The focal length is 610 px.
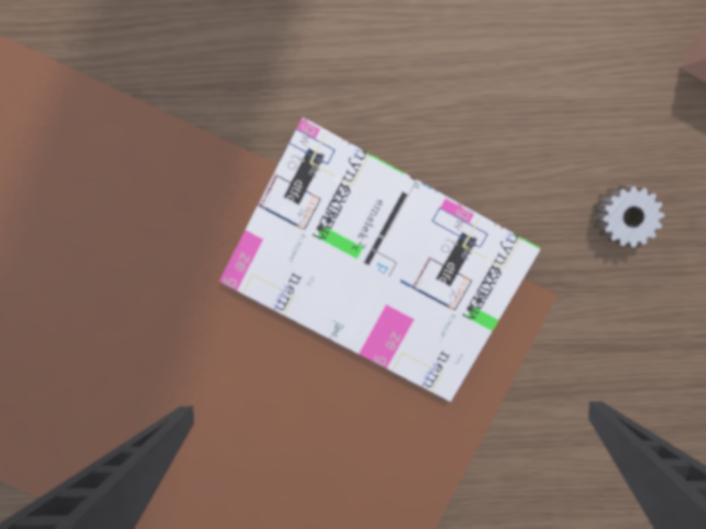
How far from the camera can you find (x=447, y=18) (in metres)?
0.376

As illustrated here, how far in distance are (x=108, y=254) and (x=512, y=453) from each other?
0.305 m

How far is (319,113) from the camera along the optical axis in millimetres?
390

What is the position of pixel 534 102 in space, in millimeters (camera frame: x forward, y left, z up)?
(381, -115, 103)

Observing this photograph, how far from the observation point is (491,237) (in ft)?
1.264

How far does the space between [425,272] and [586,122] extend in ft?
0.460

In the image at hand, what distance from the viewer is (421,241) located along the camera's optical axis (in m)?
0.388

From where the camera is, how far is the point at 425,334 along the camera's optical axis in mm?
398

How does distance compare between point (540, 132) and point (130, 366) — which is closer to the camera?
point (540, 132)

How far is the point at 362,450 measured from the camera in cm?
42.5

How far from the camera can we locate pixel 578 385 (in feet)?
1.345

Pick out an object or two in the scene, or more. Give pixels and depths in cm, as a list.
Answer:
- book (377, 260): 39.2 cm
- gear (637, 219): 37.6 cm

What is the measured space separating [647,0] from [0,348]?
1.564 ft

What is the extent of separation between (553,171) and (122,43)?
0.929ft

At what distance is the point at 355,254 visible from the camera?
0.392 metres

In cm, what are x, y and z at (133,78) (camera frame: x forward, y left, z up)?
(39.4, 13.7, 11.7)
